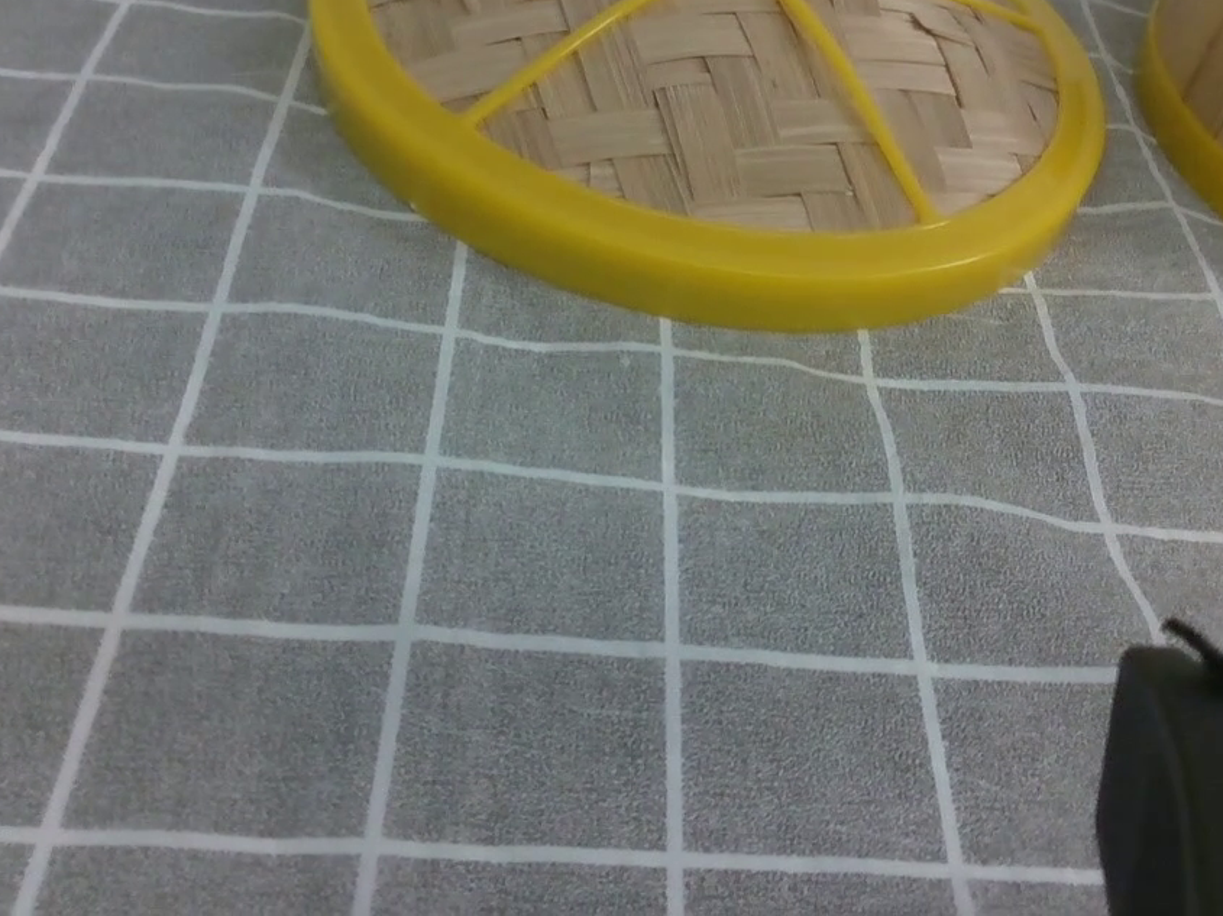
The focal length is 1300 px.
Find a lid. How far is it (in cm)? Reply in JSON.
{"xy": [698, 35], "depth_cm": 33.1}
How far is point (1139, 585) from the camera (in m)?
0.27
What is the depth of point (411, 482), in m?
0.25
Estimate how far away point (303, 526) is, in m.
0.24
